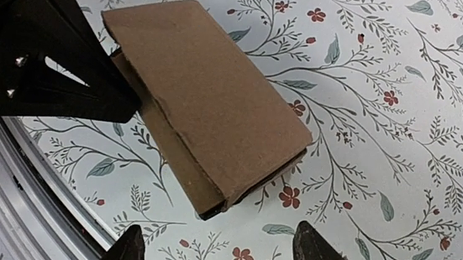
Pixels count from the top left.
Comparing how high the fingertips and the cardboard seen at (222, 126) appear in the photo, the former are lower.
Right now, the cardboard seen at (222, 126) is 4.3 centimetres from the gripper tips.
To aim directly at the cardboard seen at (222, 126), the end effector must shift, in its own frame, up.
